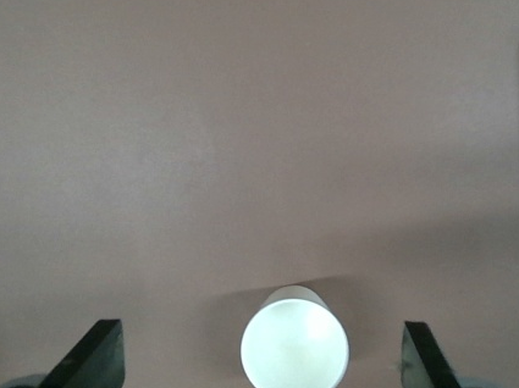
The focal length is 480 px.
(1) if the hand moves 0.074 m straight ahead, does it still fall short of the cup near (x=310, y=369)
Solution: yep
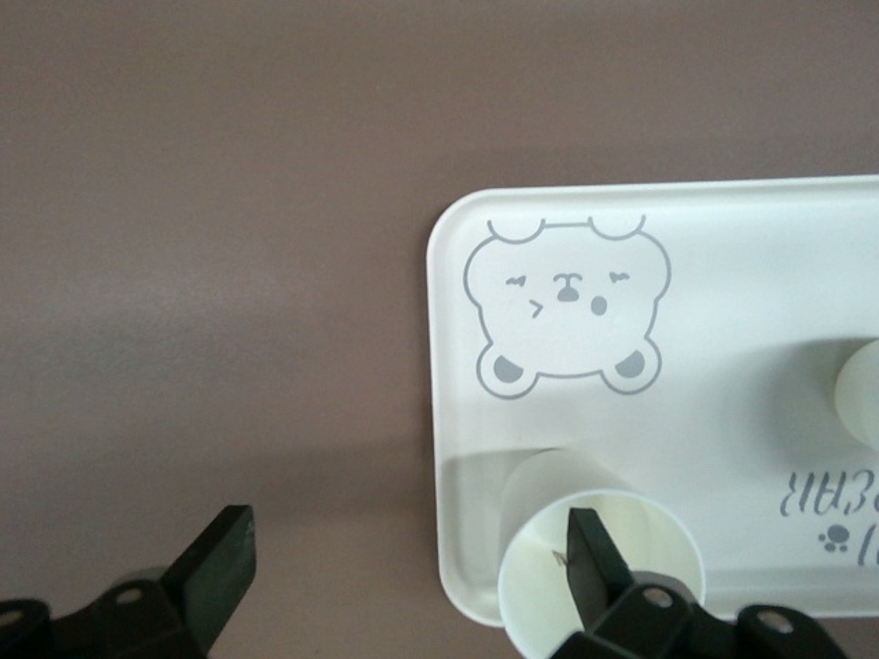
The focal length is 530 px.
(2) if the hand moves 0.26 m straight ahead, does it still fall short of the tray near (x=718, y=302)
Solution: nope
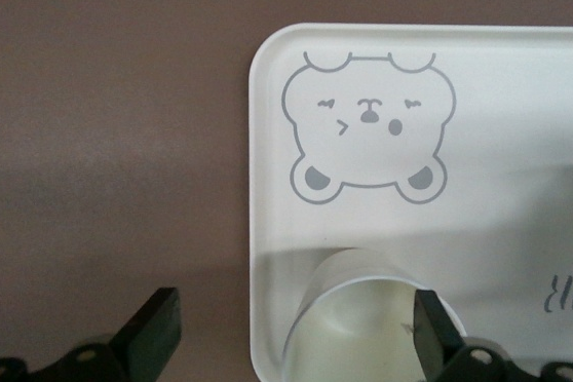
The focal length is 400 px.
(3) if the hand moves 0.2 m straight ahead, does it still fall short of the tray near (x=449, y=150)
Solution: nope
